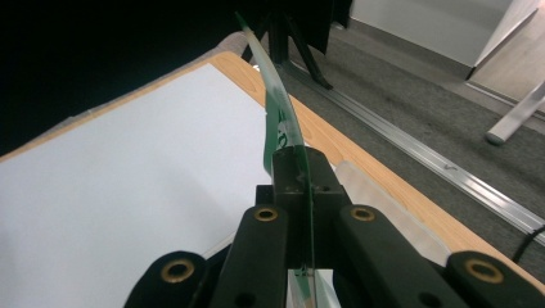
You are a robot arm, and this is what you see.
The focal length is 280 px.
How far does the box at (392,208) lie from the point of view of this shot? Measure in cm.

23.1

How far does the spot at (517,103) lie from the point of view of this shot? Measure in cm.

129.2

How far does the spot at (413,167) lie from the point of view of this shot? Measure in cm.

112.7

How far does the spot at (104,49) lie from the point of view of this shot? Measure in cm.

103.9

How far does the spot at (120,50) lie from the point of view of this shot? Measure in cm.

108.2

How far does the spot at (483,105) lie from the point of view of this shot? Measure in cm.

129.8

